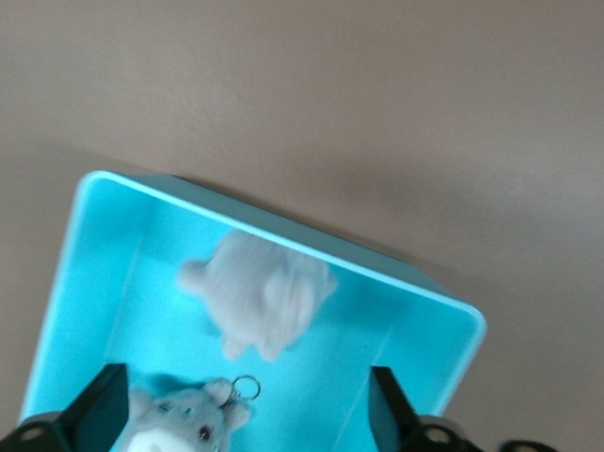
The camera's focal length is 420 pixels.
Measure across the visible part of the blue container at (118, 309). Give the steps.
Real span ~ 24.3 cm
Edge pixels: (55, 284), (445, 406)
Apparent span = sqrt((445 - 55)**2 + (406 - 284)**2) = 409 px
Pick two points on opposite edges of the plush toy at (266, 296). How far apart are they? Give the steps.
Real span ~ 8.9 cm
Edge pixels: (226, 235), (295, 339)
Apparent span = sqrt((295 - 226)**2 + (339 - 235)**2) = 125 px
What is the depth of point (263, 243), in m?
0.267
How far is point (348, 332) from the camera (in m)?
0.350
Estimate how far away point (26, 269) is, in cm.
35.3
